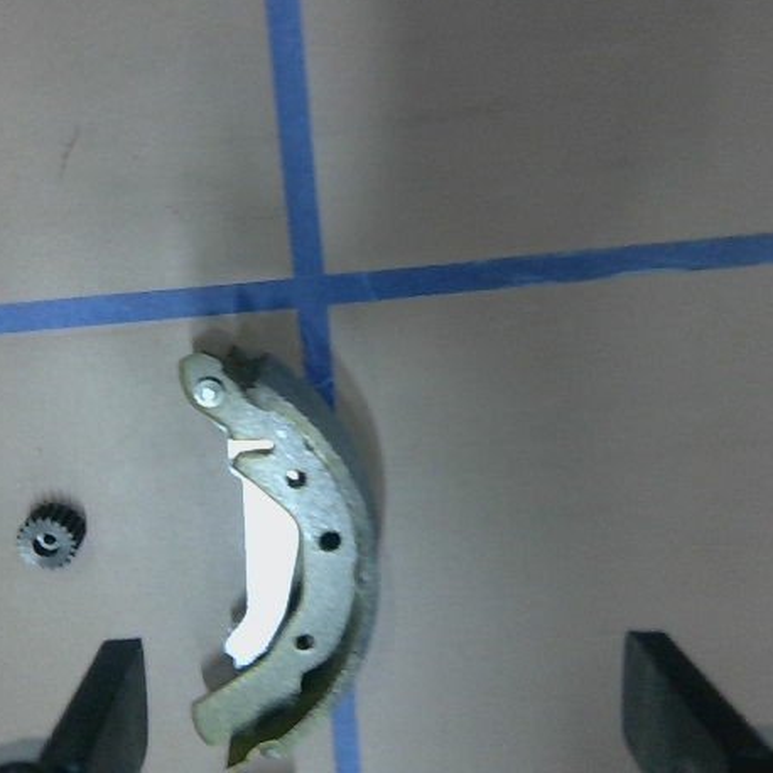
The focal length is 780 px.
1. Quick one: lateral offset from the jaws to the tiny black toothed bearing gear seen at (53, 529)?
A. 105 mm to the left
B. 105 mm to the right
A
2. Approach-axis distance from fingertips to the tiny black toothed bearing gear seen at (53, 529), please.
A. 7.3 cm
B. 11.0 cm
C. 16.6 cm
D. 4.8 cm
B
